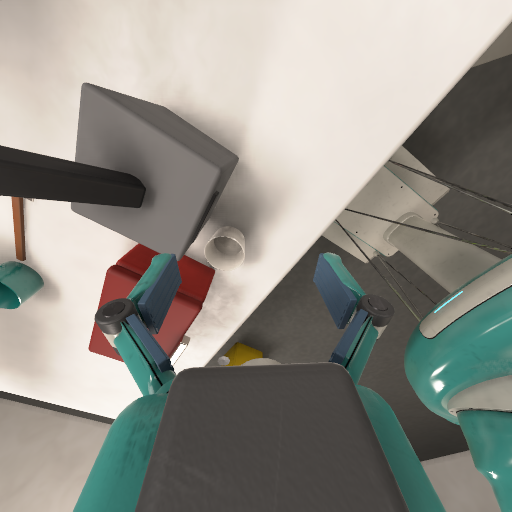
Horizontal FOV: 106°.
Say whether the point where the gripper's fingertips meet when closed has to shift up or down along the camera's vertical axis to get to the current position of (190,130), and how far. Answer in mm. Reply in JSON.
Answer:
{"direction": "up", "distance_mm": 171}

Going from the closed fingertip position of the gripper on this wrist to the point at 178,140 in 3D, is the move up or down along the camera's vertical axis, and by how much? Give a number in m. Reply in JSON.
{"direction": "up", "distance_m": 0.115}

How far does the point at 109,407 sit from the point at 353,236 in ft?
4.71

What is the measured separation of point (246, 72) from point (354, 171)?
21.5 cm

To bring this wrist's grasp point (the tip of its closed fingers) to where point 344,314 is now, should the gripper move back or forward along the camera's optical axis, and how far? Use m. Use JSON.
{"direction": "back", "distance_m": 0.034}

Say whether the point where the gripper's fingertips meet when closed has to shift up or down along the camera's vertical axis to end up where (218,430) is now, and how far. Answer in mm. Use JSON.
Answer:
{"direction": "down", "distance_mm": 16}

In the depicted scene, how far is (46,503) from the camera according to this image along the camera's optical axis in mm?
2359

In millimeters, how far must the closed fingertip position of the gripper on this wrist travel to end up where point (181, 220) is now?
121

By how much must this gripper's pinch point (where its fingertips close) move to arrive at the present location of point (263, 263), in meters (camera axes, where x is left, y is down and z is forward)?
(-0.021, 0.009, 0.284)

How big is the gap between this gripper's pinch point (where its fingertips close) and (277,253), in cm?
27.5

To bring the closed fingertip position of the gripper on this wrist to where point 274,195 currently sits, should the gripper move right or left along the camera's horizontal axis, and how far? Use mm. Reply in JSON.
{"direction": "right", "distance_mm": 38}

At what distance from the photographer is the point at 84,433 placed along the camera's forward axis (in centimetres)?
289.9

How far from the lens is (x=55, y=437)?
107.78 inches

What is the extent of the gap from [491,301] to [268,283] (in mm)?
356

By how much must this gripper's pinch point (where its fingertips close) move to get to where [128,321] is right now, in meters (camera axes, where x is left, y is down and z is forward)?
(0.049, 0.020, -0.055)

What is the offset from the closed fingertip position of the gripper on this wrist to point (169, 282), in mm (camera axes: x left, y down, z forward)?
(47, 8, -20)

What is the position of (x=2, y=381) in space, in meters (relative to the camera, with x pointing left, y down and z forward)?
(1.016, 0.503, 0.769)

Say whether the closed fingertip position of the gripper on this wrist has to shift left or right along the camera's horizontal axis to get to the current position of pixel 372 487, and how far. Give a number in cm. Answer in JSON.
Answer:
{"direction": "right", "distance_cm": 1.9}

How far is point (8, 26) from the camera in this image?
24.6 cm

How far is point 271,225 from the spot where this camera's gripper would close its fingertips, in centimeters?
24.9
